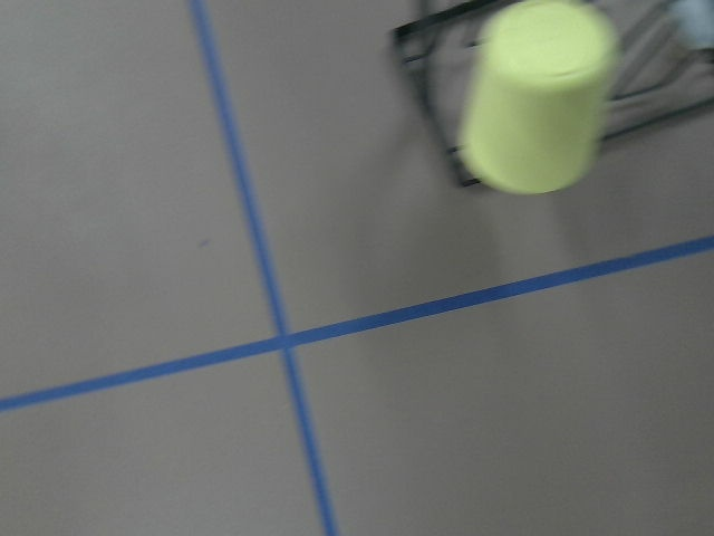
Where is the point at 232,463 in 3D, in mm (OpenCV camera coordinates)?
(-97, 151, 405)

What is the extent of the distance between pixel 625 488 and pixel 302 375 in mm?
253

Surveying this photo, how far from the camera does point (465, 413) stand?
39.2 cm

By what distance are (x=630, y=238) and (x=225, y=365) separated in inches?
12.85

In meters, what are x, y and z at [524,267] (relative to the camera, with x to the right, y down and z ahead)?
(0.128, -0.002, 0.395)

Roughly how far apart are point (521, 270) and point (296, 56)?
0.249m

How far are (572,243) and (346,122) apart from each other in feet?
0.655

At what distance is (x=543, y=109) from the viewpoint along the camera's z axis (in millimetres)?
249

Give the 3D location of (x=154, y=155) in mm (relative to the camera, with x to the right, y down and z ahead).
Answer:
(-167, -95, 428)

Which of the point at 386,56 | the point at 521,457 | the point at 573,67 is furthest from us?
the point at 386,56

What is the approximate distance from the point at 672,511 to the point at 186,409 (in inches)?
14.65

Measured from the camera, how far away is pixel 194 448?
40.8 centimetres

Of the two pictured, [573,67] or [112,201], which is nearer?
[573,67]

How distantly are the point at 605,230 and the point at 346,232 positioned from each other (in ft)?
0.646

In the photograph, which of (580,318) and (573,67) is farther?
(580,318)

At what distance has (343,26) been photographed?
0.420 m

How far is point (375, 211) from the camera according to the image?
16.05 inches

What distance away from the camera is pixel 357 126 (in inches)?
16.26

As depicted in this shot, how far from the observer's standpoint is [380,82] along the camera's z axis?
41.3 cm

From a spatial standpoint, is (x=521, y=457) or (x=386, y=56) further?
(x=386, y=56)

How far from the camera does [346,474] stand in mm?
397

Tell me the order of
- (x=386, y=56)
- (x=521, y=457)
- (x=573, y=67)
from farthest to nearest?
(x=386, y=56) → (x=521, y=457) → (x=573, y=67)

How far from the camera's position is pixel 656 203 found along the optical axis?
15.36 inches
